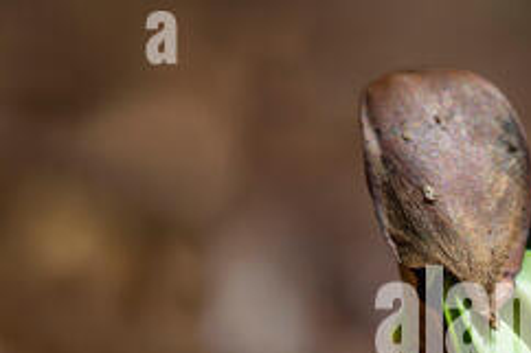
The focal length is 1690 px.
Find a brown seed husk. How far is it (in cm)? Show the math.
Pixel: (455, 178)
Edges: (385, 75), (516, 272)
Size in the image = √((516 − 385)² + (272 − 75)²) = 237 px
Actual size ≈ 1.3 cm
Distance from the camera = focal length × actual size ÷ size in the image = 1690 × 1.3 ÷ 237 = 9.3 cm
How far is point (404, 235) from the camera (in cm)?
9.3
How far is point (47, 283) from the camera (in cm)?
13.6
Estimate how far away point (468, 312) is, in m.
0.09
